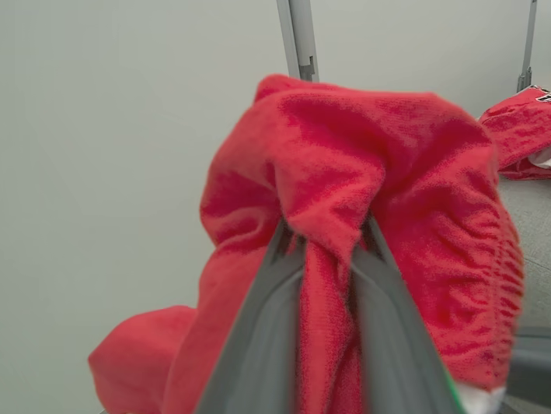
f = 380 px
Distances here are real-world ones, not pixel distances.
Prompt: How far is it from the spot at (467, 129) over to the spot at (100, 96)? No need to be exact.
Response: 21 in

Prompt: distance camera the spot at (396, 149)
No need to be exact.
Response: 3 in

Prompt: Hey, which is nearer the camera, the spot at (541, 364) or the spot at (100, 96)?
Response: The spot at (541, 364)

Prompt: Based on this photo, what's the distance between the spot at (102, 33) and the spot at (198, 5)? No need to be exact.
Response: 5 in

